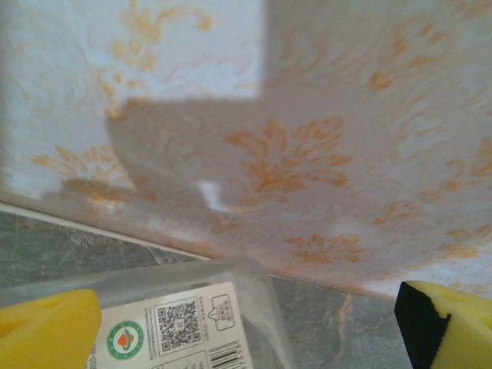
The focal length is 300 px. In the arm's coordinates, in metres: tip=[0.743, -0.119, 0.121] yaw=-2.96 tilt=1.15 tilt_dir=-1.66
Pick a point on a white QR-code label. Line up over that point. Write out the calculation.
White QR-code label: pixel (175, 330)
Where the gripper would land: (195, 320)
Gap right in the image ≈ -0.008 m
Gap up in the image ≈ -0.005 m
Image right, in the arm's axes = (cos(yaw), sin(yaw)) = (cos(-2.96), sin(-2.96)) = (-0.984, -0.181)
Image up, in the arm's axes = (-sin(yaw), cos(yaw)) = (0.181, -0.984)
Move = gap right · image right + gap up · image up = -0.008 · (-0.984, -0.181) + (-0.005) · (0.181, -0.984) = (0.007, 0.006) m
Target = tip + move = (0.743, -0.119) + (0.007, 0.006) = (0.750, -0.113) m
Length of the move = √(0.007² + 0.006²) = 0.009 m
Already lined up (within 0.02 m)? 0.009 < 0.02, so yes
